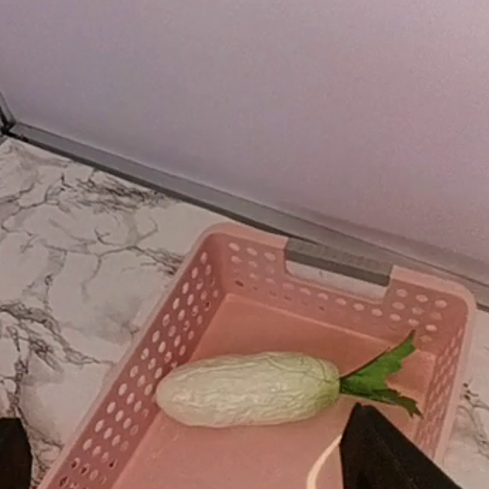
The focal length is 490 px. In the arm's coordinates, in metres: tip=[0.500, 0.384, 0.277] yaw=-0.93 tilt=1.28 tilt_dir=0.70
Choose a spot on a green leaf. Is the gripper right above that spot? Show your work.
Green leaf: pixel (363, 383)
Going straight down, the gripper lands: below the image
Offset right in the image ≈ 0.087 m
Offset up in the image ≈ 0.098 m
Image right, in the arm's axes = (cos(yaw), sin(yaw)) = (cos(-0.93), sin(-0.93)) = (0.598, -0.802)
Image up, in the arm's axes = (-sin(yaw), cos(yaw)) = (0.802, 0.598)
Move = offset right × image right + offset up × image up = 0.087 × (0.598, -0.802) + 0.098 × (0.802, 0.598) = (0.131, -0.011) m
New position = tip + move = (0.500, 0.384) + (0.131, -0.011) = (0.631, 0.373) m
Length of the move = √(0.131² + (-0.011)²) = 0.131 m
Lined up (within 0.02 m)? 0.131 ≥ 0.02, so no
